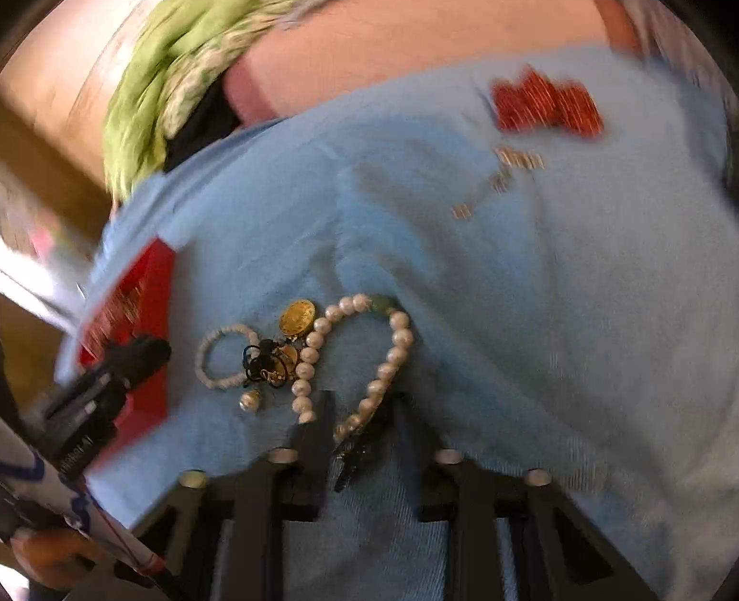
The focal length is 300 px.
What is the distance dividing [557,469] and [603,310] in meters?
0.07

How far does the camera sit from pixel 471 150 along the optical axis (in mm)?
192

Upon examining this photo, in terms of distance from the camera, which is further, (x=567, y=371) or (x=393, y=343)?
(x=393, y=343)

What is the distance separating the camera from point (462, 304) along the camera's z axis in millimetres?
138

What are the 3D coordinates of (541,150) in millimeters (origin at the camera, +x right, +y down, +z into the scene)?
(125, -112, 166)

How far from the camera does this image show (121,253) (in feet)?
1.42

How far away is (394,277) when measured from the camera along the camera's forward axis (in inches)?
6.38

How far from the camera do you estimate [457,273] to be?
0.15 meters

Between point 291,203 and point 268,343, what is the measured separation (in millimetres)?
143

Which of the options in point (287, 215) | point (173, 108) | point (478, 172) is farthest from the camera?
point (173, 108)

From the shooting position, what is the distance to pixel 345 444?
120 mm

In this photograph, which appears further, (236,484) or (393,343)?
(393,343)

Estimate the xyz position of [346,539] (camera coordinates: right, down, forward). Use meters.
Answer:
(-0.009, 0.105, 0.097)

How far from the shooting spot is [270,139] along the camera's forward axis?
392 mm

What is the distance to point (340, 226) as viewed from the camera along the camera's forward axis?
204 millimetres

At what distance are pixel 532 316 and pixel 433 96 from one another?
27.8 centimetres

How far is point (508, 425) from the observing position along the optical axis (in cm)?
10.1

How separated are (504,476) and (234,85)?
0.67 meters

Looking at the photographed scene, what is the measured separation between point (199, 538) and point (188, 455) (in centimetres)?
14.8

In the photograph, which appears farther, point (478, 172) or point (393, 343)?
point (478, 172)

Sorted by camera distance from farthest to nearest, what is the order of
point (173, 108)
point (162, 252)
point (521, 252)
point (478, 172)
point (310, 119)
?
point (173, 108)
point (310, 119)
point (162, 252)
point (478, 172)
point (521, 252)

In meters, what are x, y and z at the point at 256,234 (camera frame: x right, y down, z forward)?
(-0.102, -0.061, 0.248)

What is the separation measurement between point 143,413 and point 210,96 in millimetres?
611
